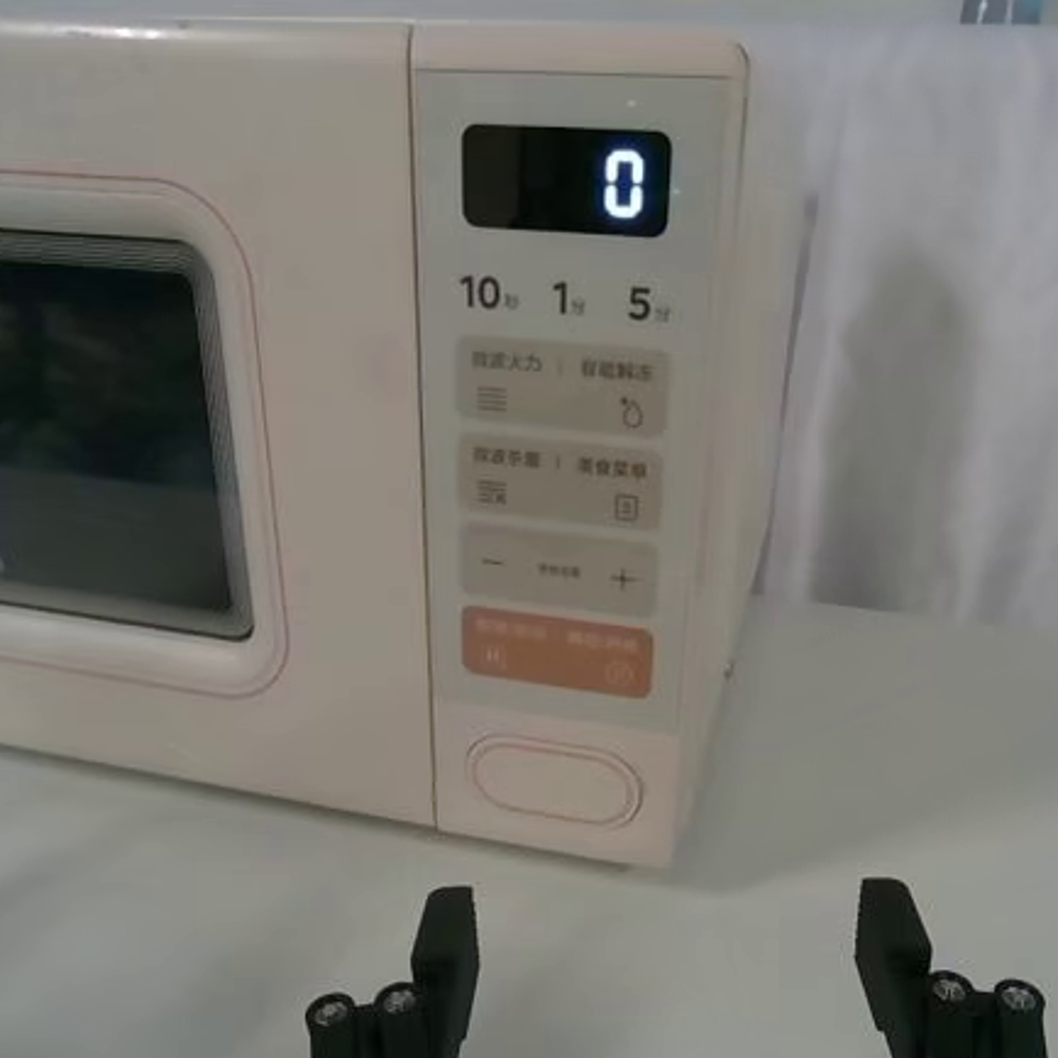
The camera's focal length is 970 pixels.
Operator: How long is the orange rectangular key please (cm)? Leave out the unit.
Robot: 5.8
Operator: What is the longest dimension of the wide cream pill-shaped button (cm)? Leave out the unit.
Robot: 5.6
